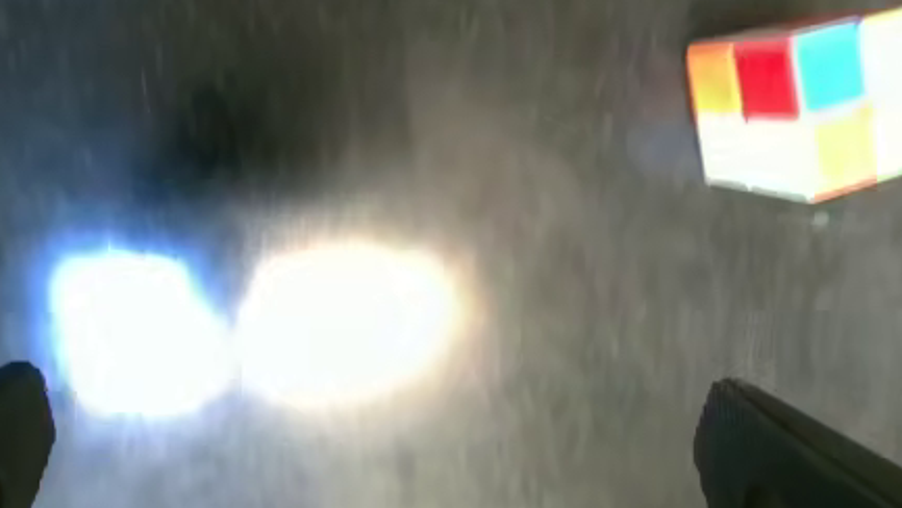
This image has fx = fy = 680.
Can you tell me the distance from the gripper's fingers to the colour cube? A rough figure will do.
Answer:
Approximately 0.18 m.
